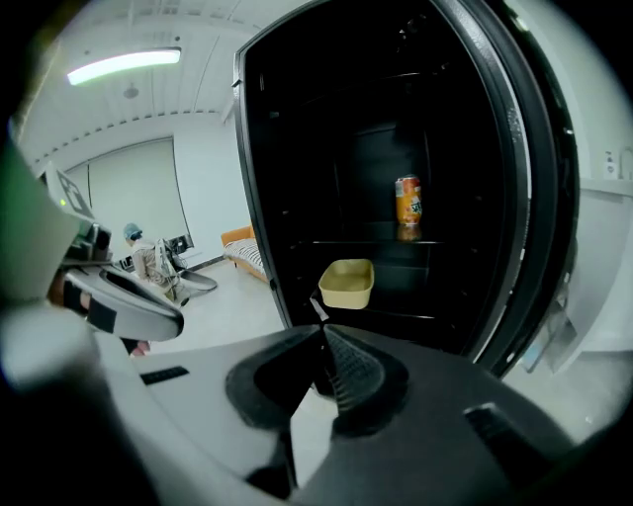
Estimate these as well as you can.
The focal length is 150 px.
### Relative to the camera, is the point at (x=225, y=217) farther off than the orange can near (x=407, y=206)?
Yes

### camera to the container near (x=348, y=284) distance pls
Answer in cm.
About 36.2 cm from the camera.

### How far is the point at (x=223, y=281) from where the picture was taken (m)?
About 1.506 m from the camera.

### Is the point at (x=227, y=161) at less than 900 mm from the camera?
No

